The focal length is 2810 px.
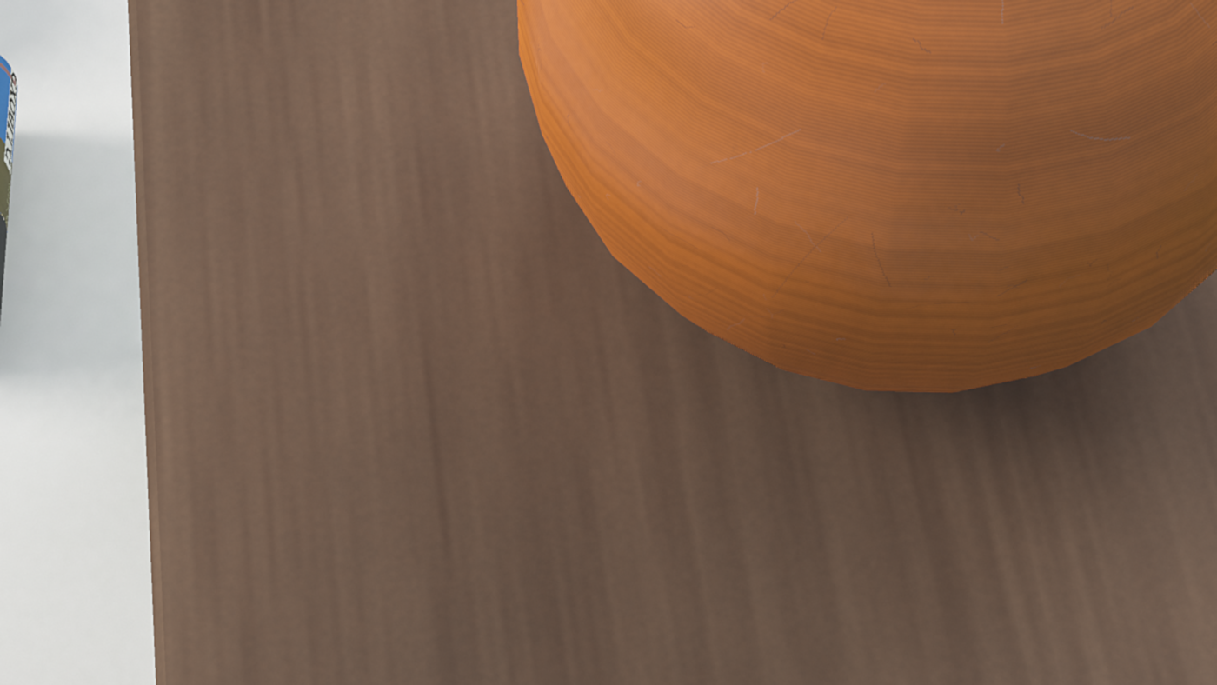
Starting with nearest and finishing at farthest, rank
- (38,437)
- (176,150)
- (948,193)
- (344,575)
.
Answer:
1. (948,193)
2. (344,575)
3. (176,150)
4. (38,437)

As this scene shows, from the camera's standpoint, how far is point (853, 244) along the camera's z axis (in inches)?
8.66

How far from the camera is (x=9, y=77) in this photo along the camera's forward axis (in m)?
0.563

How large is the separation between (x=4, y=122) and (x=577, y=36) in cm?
35.0

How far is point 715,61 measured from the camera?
0.217m

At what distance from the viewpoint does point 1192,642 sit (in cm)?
24.6

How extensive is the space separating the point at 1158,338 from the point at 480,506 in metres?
0.066

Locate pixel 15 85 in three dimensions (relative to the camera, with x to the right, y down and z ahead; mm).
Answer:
(-119, -52, 567)

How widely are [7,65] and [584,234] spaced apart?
0.319m

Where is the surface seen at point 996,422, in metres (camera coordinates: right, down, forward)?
(0.036, 0.007, 0.259)

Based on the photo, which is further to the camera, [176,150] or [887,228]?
[176,150]

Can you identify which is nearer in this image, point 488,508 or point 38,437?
point 488,508

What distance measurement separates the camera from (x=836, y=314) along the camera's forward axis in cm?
22.7

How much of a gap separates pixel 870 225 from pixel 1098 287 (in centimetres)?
2.1

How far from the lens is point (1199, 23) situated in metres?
0.216

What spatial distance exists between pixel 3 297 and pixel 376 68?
0.963ft

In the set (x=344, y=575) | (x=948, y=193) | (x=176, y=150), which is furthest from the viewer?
(x=176, y=150)

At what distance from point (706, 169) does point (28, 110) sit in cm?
38.7

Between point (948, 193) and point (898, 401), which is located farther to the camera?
point (898, 401)

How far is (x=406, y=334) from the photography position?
0.264 metres

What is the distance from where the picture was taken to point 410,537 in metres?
0.252

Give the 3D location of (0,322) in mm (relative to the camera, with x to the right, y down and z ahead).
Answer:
(-116, -4, 538)

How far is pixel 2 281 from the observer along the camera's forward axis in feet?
1.777
